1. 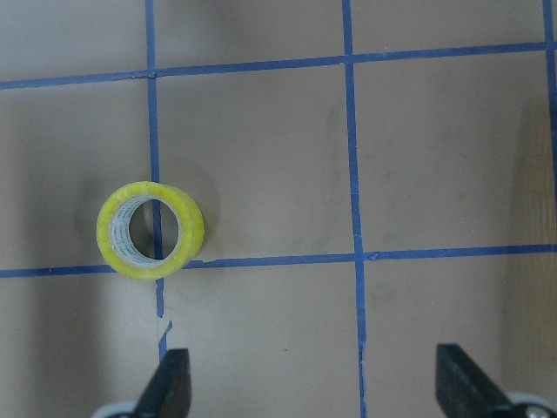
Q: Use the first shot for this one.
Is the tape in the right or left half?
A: Left.
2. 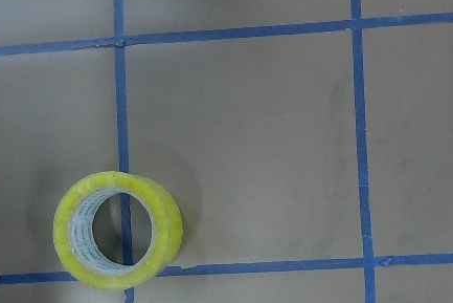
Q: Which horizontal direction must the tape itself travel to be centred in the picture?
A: Right.
